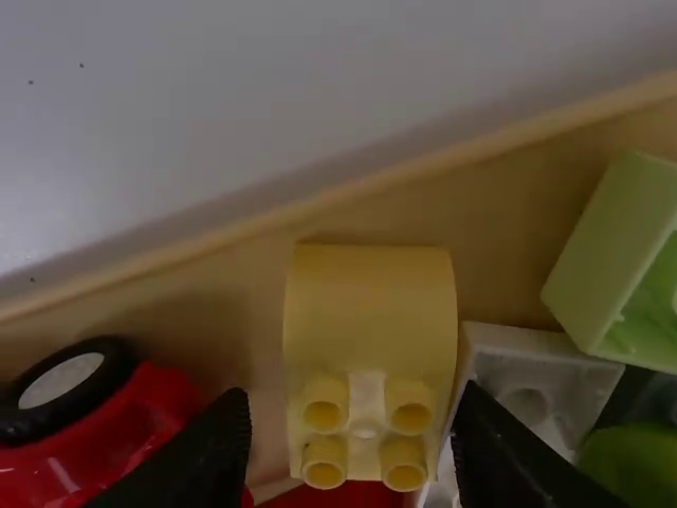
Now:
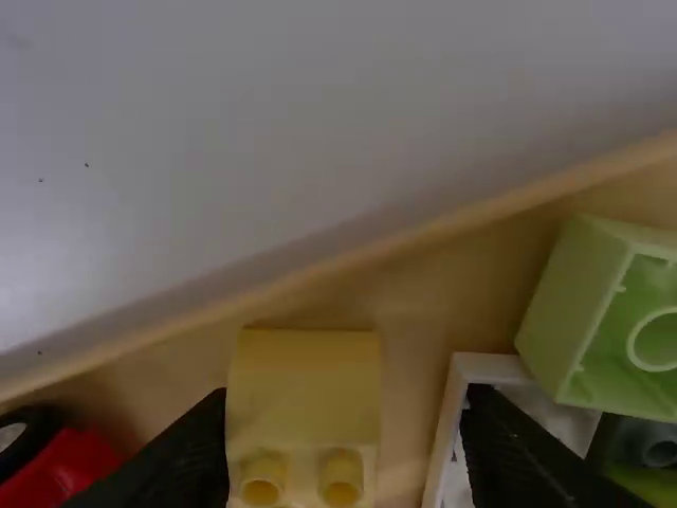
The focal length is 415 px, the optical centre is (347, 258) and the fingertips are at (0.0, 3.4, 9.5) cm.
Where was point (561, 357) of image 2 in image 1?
[599, 305]
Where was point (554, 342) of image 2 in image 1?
[591, 290]
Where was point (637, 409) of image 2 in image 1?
[673, 366]
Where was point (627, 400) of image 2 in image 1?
[664, 357]
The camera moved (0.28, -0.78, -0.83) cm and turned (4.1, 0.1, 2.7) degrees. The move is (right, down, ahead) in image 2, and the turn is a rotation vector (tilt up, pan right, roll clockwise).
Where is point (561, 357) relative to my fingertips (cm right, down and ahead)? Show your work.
In image 1: (599, 305)
Lens distortion: small
With the camera's turn undone = (599, 305) rotated by (-4.1, -0.1, -2.7) degrees = (603, 323)
Disparity in x = 603 − 561 = 42 px
Pixels from centre = 603 − 347 = 256 px
Depth = (focal length × move right − pixels from centre × move ahead) ÷ disparity = (415 × 0.28 − 256 × (-0.83)) ÷ 42 = (116.2 − (-212.48)) ÷ 42 = 328.68 ÷ 42 = 7.8 cm
Right of the camera = (x − centre x) × depth ÷ focal length = (561 − 347) × 7.8 ÷ 415 = 4.0 cm
Down from the camera = (y − centre y) × depth ÷ focal length = (357 − 258) × 7.8 ÷ 415 = 1.9 cm
From the fingertips = (right, down, depth) − fingertips = (4.0, 1.9, 7.8) − (0.0, 3.4, 9.5) = (4.0, -1.5, -1.7) cm
Would closing now pinch that exact spot? no
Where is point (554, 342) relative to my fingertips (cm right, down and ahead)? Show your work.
In image 1: (591, 290)
Lens distortion: small
With the camera's turn undone = (591, 290) rotated by (-4.1, -0.1, -2.7) degrees = (594, 308)
Disparity in x = 594 − 554 = 40 px
Pixels from centre = 594 − 347 = 247 px
Depth = (focal length × move right − pixels from centre × move ahead) ÷ disparity = (415 × 0.28 − 247 × (-0.83)) ÷ 40 = (116.2 − (-205.01)) ÷ 40 = 321.21 ÷ 40 = 8.0 cm
Right of the camera = (x − centre x) × depth ÷ focal length = (554 − 347) × 8.0 ÷ 415 = 4.0 cm
Down from the camera = (y − centre y) × depth ÷ focal length = (342 − 258) × 8.0 ÷ 415 = 1.6 cm
From the fingertips = (right, down, depth) − fingertips = (4.0, 1.6, 8.0) − (0.0, 3.4, 9.5) = (4.0, -1.8, -1.5) cm
Would closing now pinch that exact spot? no
